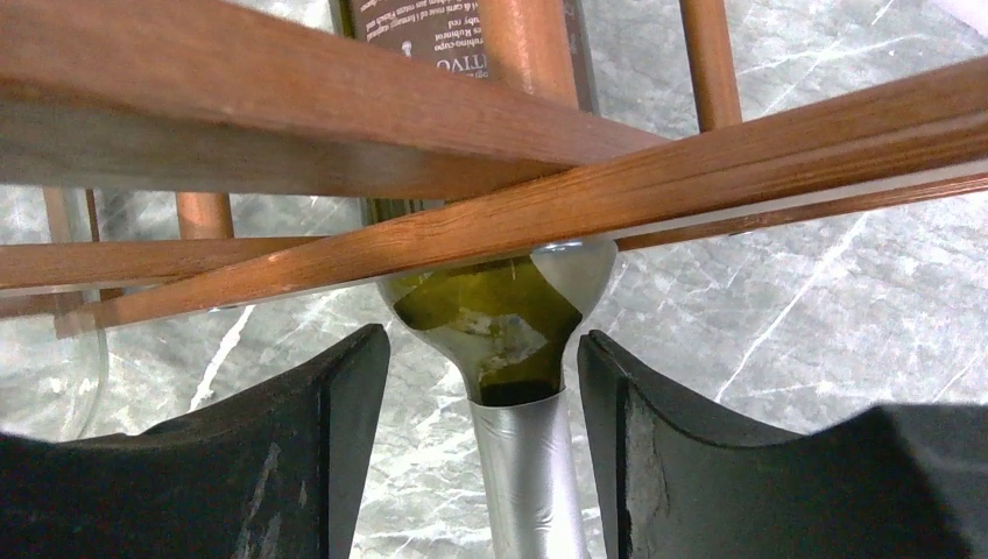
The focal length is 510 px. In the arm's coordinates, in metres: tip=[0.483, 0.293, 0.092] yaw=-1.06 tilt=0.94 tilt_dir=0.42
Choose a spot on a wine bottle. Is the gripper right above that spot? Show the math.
Wine bottle: at (501, 315)
Spot straight below the gripper: (483, 340)
Error right in the picture ≈ 0.002 m
Error up in the picture ≈ 0.008 m
Picture right, in the arm's axes = (cos(yaw), sin(yaw)) = (cos(-1.06), sin(-1.06)) = (0.489, -0.872)
Picture up, in the arm's axes = (-sin(yaw), cos(yaw)) = (0.872, 0.489)
Move = error right × picture right + error up × picture up = 0.002 × (0.489, -0.872) + 0.008 × (0.872, 0.489) = (0.008, 0.002) m
New position = tip + move = (0.483, 0.293) + (0.008, 0.002) = (0.491, 0.295) m
Length of the move = √(0.008² + 0.002²) = 0.008 m
Lined up (within 0.02 m)? 0.008 < 0.02, so yes
